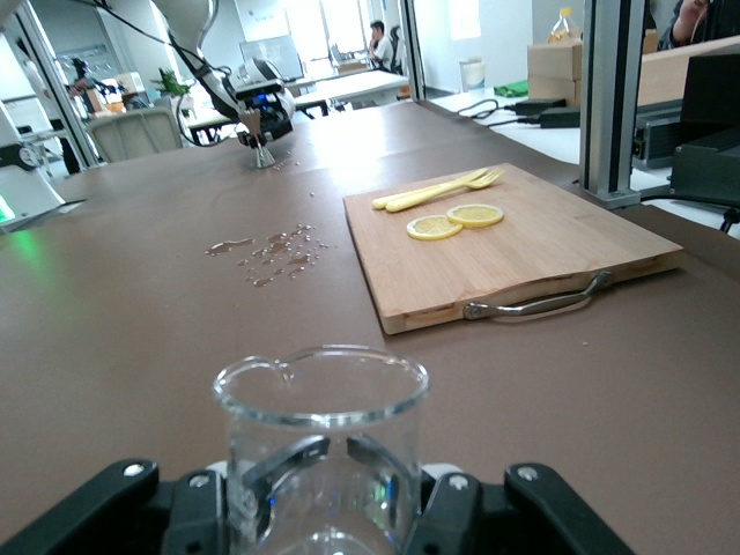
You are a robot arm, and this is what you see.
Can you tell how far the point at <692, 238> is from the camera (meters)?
Around 0.386 m.
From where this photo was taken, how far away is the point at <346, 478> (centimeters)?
11.6 cm or so.
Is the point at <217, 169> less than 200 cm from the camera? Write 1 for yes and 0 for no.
1
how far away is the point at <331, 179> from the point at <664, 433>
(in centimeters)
Close to 66.5 cm.
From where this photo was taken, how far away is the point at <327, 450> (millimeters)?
122 mm, roughly.
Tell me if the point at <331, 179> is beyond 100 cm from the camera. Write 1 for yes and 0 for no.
0
